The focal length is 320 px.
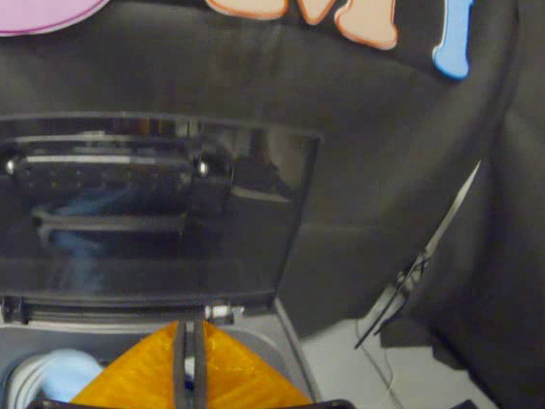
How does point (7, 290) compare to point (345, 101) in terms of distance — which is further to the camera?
point (345, 101)

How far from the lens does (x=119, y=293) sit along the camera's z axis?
29.2 cm

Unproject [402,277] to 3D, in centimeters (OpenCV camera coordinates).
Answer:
(53.9, 32.9, 118.8)

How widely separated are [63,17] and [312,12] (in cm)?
32.8

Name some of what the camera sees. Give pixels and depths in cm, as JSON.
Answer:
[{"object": "pale wall", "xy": [348, 362], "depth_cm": 116.7}]

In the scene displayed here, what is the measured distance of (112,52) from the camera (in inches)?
12.70

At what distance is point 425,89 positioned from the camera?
1.773 feet

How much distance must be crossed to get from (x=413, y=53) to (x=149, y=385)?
62.7cm

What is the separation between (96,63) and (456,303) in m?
1.260

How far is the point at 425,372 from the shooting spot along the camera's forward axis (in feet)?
3.767

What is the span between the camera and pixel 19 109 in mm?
319

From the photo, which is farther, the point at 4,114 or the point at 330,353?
the point at 330,353

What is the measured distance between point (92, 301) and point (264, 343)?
0.610ft

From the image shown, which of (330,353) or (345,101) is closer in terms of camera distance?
(345,101)

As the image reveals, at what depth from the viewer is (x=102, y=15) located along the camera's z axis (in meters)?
0.285

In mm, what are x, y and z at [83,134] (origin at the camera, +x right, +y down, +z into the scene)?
(-135, -59, 196)

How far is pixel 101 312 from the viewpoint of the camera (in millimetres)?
280

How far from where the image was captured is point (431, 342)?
3.497 ft
